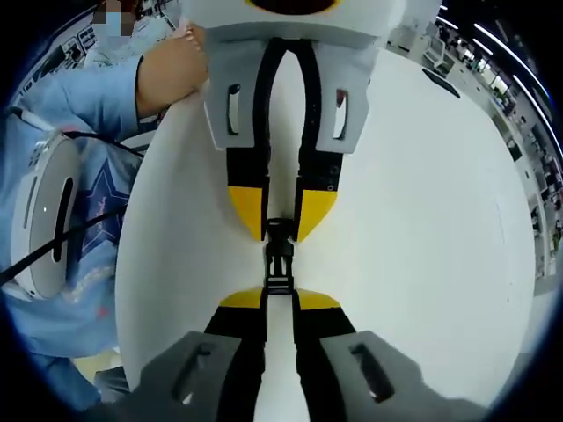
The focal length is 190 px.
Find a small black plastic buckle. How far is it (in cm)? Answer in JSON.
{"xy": [278, 281], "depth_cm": 12.9}
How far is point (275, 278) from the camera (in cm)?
12.9
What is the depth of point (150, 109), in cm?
18.6
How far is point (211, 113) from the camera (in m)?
0.083
